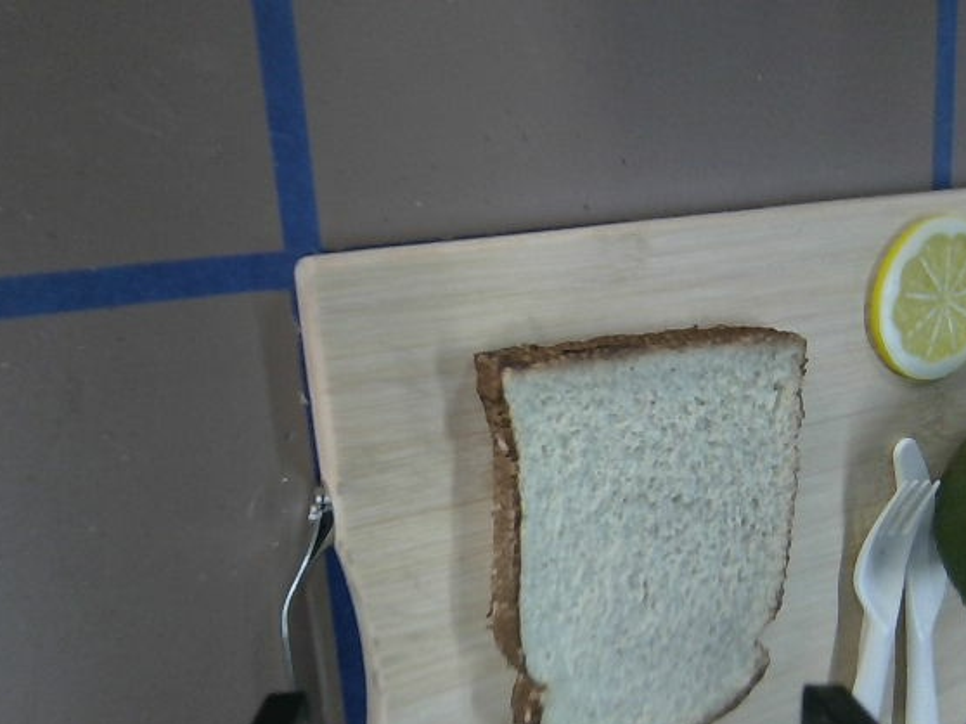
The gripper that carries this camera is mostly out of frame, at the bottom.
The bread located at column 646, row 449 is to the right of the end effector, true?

Yes

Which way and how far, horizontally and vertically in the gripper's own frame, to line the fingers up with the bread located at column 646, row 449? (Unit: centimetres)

3.5 right; 4.0 up

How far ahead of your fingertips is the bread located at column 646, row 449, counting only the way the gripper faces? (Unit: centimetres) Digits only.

8.8

